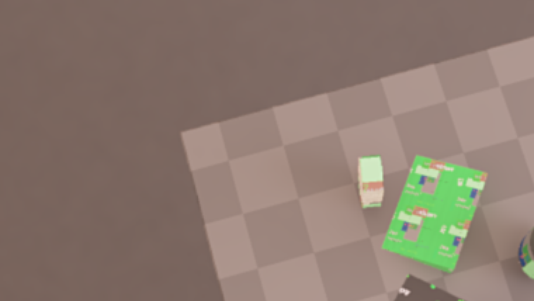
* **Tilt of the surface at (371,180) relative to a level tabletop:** 0°
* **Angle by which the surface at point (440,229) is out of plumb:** 73°
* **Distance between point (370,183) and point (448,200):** 9.0 cm
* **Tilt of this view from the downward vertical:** 18°
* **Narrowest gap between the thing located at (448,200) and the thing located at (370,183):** 1.6 cm
